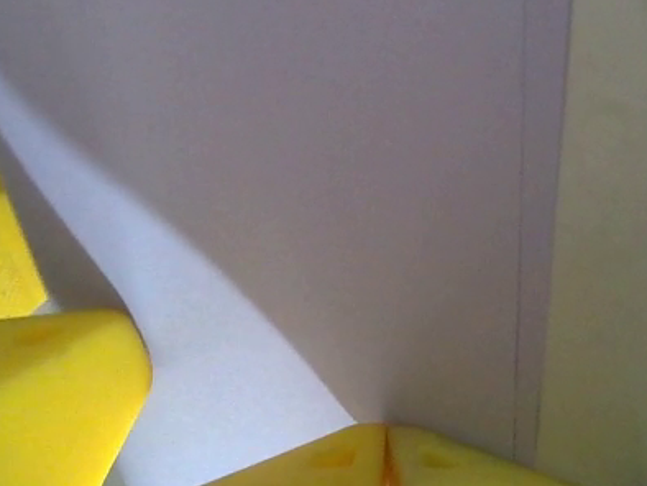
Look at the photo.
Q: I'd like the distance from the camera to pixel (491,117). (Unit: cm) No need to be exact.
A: Around 6 cm
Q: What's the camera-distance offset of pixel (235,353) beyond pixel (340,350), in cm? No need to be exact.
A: Around 2 cm
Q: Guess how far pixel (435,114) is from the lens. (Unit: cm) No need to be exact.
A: Around 6 cm
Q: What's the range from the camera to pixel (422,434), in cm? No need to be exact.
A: Around 9 cm
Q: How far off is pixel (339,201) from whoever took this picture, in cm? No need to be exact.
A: Around 8 cm
